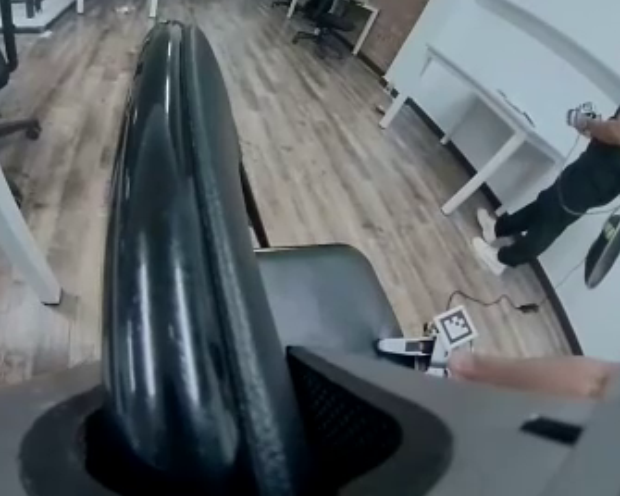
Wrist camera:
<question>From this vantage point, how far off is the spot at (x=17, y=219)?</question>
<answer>1.1 ft</answer>
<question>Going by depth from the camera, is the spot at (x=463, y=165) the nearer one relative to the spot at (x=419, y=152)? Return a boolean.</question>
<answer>False</answer>
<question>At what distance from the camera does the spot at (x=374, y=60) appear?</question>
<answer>11.0 ft</answer>
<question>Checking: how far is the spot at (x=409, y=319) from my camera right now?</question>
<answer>4.0 ft</answer>
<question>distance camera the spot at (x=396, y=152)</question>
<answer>6.9 ft</answer>
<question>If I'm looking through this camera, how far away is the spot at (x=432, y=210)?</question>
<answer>6.0 ft</answer>
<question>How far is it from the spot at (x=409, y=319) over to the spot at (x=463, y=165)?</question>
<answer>7.0 ft</answer>
